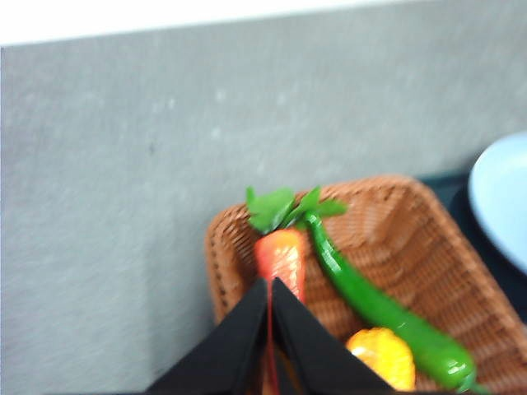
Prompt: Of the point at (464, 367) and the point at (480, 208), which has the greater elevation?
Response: The point at (464, 367)

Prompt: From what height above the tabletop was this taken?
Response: 31.3 centimetres

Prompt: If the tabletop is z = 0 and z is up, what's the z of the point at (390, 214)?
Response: 3.5 centimetres

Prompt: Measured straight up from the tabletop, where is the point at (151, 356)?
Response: 0.0 centimetres

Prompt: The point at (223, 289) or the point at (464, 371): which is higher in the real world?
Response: The point at (223, 289)

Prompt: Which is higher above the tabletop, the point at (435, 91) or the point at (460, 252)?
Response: The point at (460, 252)

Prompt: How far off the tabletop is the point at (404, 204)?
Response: 4.9 centimetres

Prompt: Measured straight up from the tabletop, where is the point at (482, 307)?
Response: 5.3 centimetres

